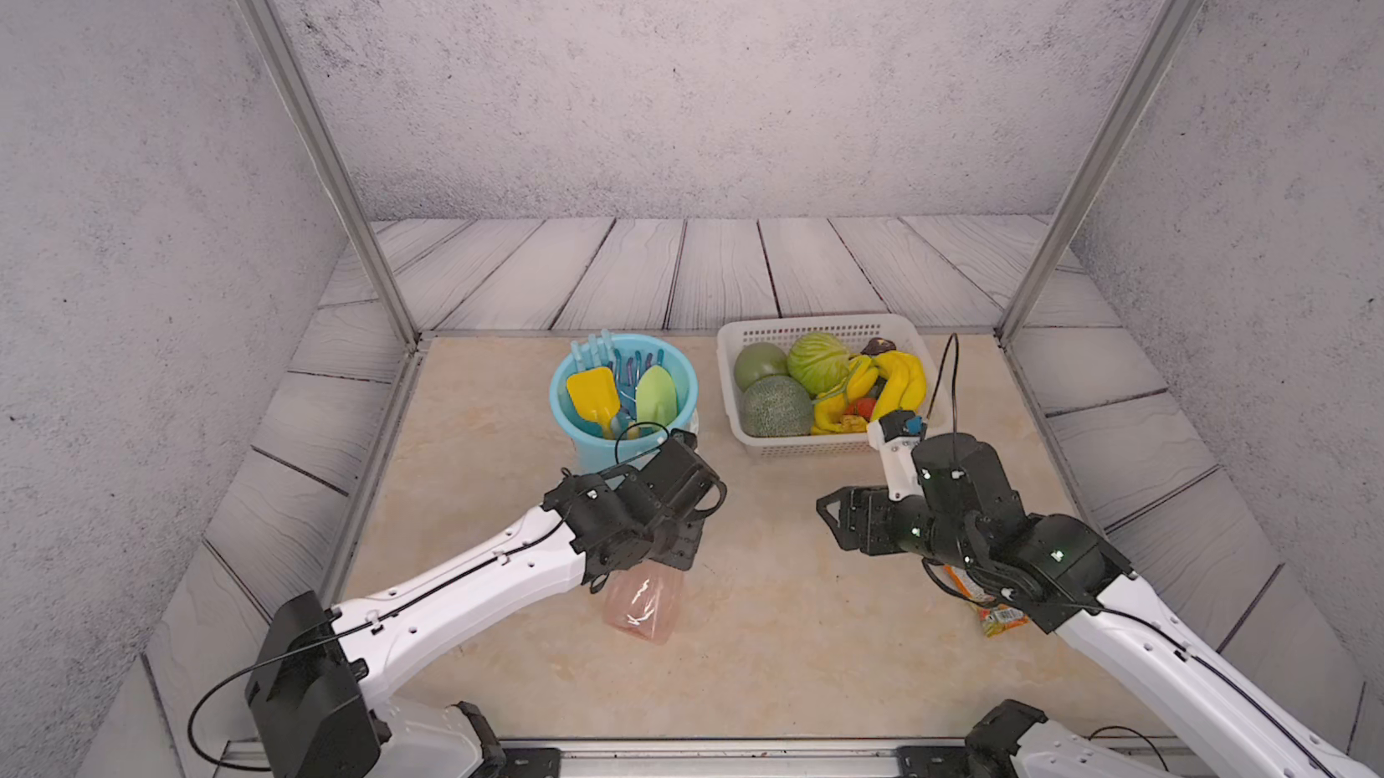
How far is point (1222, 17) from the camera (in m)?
0.779
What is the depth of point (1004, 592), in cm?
50.4
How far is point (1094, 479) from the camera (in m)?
1.037
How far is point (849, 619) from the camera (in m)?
0.873
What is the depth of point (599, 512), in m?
0.544
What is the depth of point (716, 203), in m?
1.054
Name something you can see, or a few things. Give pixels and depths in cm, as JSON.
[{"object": "smooth green melon", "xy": [755, 360], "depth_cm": 109.0}, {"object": "green cabbage", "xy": [818, 362], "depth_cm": 100.7}, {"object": "yellow bell pepper", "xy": [831, 415], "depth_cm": 104.0}, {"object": "netted green melon", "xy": [772, 405], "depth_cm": 97.3}]
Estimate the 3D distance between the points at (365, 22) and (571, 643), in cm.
87.9
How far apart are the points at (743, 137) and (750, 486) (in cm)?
54.8
